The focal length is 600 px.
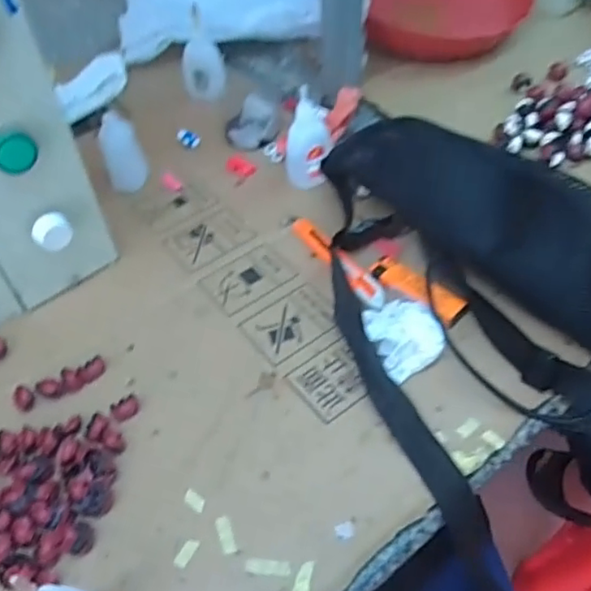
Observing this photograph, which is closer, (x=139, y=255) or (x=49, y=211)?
(x=49, y=211)

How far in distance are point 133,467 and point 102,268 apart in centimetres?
18.7

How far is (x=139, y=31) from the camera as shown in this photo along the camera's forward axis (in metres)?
0.711

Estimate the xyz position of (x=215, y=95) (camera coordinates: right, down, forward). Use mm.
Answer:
(-87, -219, 655)

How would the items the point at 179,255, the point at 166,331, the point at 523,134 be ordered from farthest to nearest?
the point at 523,134 → the point at 179,255 → the point at 166,331

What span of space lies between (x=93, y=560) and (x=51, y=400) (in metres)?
0.123

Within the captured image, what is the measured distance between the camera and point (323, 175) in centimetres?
55.7

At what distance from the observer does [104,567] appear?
35.8 centimetres

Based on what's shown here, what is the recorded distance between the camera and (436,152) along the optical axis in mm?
492

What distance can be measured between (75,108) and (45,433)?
38.9cm

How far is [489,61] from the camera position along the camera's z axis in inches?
27.17

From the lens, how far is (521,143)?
57.2 centimetres

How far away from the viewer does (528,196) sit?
425 mm

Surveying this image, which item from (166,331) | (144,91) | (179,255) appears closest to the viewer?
(166,331)

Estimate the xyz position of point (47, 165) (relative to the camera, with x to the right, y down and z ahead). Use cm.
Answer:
(-17.2, -9.0, 41.5)

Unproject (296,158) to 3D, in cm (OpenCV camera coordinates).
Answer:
(0.1, -12.5, 55.0)

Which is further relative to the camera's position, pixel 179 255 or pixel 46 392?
pixel 179 255

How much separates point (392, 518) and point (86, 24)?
78.5 centimetres

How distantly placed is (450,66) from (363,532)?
0.540m

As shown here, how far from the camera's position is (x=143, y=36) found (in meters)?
0.701

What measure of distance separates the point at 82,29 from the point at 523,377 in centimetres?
74.8

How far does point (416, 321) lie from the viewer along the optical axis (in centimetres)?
43.9

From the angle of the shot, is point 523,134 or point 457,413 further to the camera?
point 523,134
